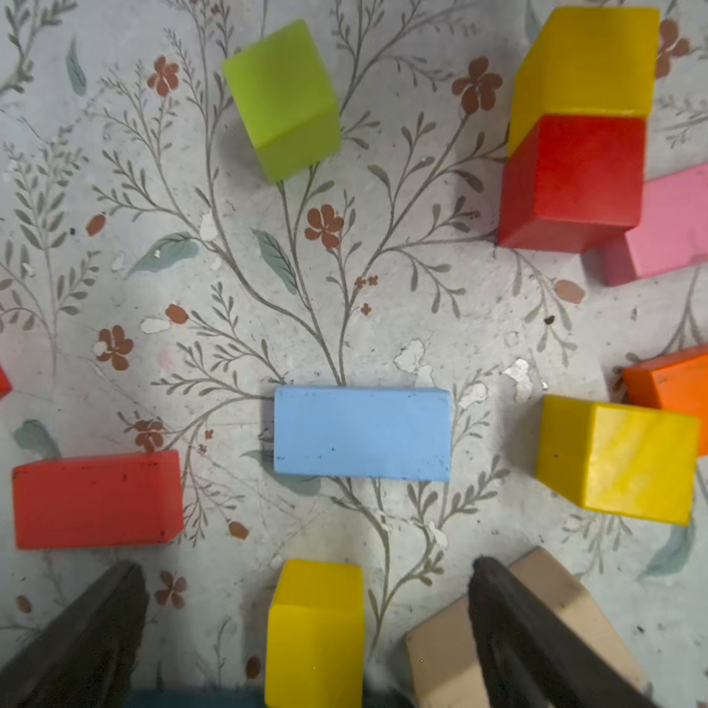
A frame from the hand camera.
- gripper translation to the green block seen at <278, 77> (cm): 1.3 to the left / 10.4 up / 8.8 forward
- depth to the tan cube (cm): 13.2
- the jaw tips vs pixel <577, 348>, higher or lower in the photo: lower
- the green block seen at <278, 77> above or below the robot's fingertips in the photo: above
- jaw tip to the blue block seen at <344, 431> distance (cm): 4.8
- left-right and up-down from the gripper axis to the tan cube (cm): 4.0 to the right / 5.3 down
